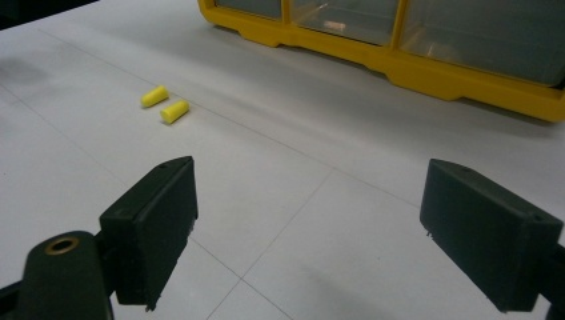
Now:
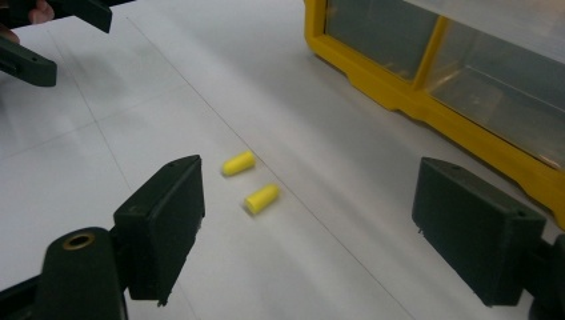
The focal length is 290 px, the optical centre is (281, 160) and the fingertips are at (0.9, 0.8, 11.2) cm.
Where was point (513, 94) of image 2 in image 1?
[354, 15]
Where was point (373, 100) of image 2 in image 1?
[262, 44]
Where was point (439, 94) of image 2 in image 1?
[303, 23]
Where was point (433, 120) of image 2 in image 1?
[303, 42]
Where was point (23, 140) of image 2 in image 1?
out of view
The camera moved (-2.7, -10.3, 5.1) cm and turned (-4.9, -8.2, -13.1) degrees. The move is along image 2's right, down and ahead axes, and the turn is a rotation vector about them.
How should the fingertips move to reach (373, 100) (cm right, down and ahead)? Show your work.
Match in image 1: (262, 44)
Lens distortion: small
Corrected for the turn = (262, 44) rotated by (4.9, 8.2, 13.1) degrees = (334, 17)
Parallax in y = 17 - 100 = -83 px
Pixels from centre = 17 - 160 = -143 px
Depth = (focal length * move down - pixels from centre * move ahead) / parallax = (290 * (-10.3) - (-143) * 5.1) / (-83) = (-2987 - (-729.3)) / (-83) = -2257.7 / (-83) = 27.2 cm
Right of the camera = (x - centre x) * depth / focal length = (373 - 281) * 27.2 / 290 = 8.6 cm
Down from the camera = (y - centre y) * depth / focal length = (100 - 160) * 27.2 / 290 = -5.6 cm
Offset = (right, down, depth) - fingertips = (8.6, -5.6, 27.2) - (0.9, 0.8, 11.2) = (7.7, -6.4, 16.0) cm
Between the fingers? no
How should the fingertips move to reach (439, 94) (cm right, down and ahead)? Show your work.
Match in image 1: (303, 23)
Lens distortion: small
Corrected for the turn = (303, 23) rotated by (4.9, 8.2, 13.1) degrees = (383, 1)
Parallax in y = 1 - 94 = -93 px
Pixels from centre = 1 - 160 = -159 px
Depth = (focal length * move down - pixels from centre * move ahead) / parallax = (290 * (-10.3) - (-159) * 5.1) / (-93) = (-2987 - (-810.9)) / (-93) = -2176.1 / (-93) = 23.4 cm
Right of the camera = (x - centre x) * depth / focal length = (439 - 281) * 23.4 / 290 = 12.7 cm
Down from the camera = (y - centre y) * depth / focal length = (94 - 160) * 23.4 / 290 = -5.3 cm
Offset = (right, down, depth) - fingertips = (12.7, -5.3, 23.4) - (0.9, 0.8, 11.2) = (11.8, -6.1, 12.2) cm
Between the fingers? no
